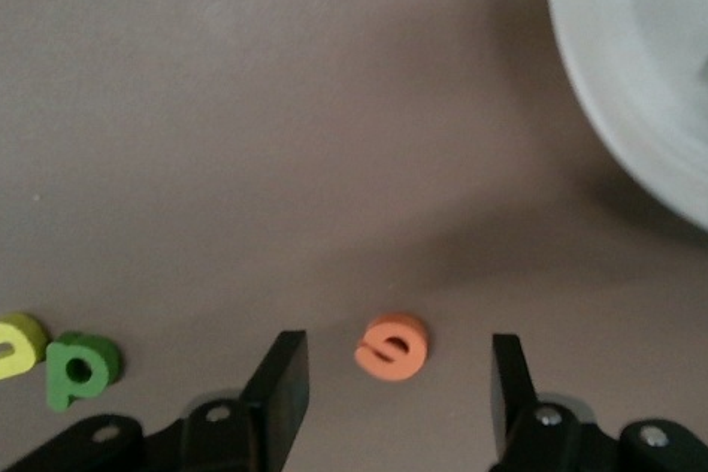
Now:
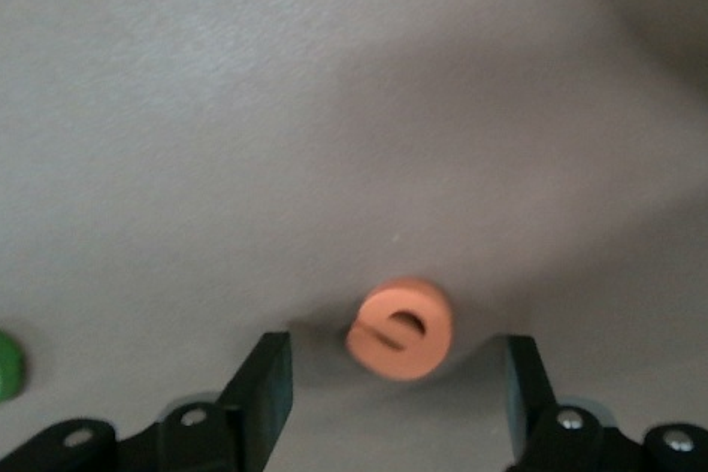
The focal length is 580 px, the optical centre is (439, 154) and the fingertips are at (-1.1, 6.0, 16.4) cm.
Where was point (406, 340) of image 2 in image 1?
[395, 355]
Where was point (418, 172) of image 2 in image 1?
[409, 243]
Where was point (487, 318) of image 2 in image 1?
[453, 341]
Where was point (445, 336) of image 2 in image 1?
[423, 353]
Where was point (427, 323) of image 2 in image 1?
[410, 345]
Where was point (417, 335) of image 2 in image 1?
[403, 352]
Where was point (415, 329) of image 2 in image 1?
[402, 349]
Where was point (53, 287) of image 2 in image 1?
[144, 310]
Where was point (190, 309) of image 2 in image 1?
[241, 331]
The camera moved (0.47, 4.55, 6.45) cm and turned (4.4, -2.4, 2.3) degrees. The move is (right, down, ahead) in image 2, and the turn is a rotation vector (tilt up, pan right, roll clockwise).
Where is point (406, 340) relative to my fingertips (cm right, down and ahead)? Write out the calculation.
Same point in image 1: (395, 355)
Lens distortion: small
Corrected for the turn = (395, 355) rotated by (-4.4, 2.4, -2.3) degrees = (428, 407)
Parallax in y = 407 - 340 = 67 px
Pixels from centre = 407 - 154 = 253 px
Depth = (focal length * move down - pixels from centre * move ahead) / parallax = (580 * 4.55 - 253 * 6.45) / 67 = (2639 - 1631.85) / 67 = 1007.15 / 67 = 15.0 cm
Right of the camera = (x - centre x) * depth / focal length = (406 - 439) * 15.0 / 580 = -0.9 cm
Down from the camera = (y - centre y) * depth / focal length = (340 - 154) * 15.0 / 580 = 4.8 cm
Offset = (right, down, depth) - fingertips = (-0.9, 4.8, 15.0) - (-1.1, 6.0, 16.4) = (0.2, -1.2, -1.4) cm
Between the fingers? maybe
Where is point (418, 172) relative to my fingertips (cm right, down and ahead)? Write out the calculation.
Same point in image 1: (409, 243)
Lens distortion: small
Corrected for the turn = (409, 243) rotated by (-4.4, 2.4, -2.3) degrees = (438, 290)
Parallax in y = 290 - 172 = 118 px
Pixels from centre = 290 - 154 = 136 px
Depth = (focal length * move down - pixels from centre * move ahead) / parallax = (580 * 4.55 - 136 * 6.45) / 118 = (2639 - 877.2) / 118 = 1761.8 / 118 = 14.9 cm
Right of the camera = (x - centre x) * depth / focal length = (418 - 439) * 14.9 / 580 = -0.5 cm
Down from the camera = (y - centre y) * depth / focal length = (172 - 154) * 14.9 / 580 = 0.5 cm
Offset = (right, down, depth) - fingertips = (-0.5, 0.5, 14.9) - (-1.1, 6.0, 16.4) = (0.6, -5.5, -1.5) cm
Between the fingers? no
